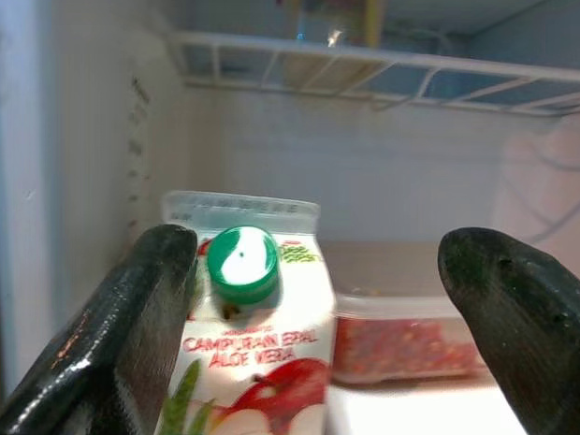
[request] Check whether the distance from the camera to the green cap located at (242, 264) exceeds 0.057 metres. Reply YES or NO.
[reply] YES
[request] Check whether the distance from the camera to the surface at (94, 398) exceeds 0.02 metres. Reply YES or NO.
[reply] YES
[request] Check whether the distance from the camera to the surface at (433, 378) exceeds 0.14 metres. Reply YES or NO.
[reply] YES
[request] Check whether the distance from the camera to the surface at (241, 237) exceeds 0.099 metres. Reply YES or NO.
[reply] YES
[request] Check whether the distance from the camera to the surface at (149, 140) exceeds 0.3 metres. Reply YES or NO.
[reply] NO
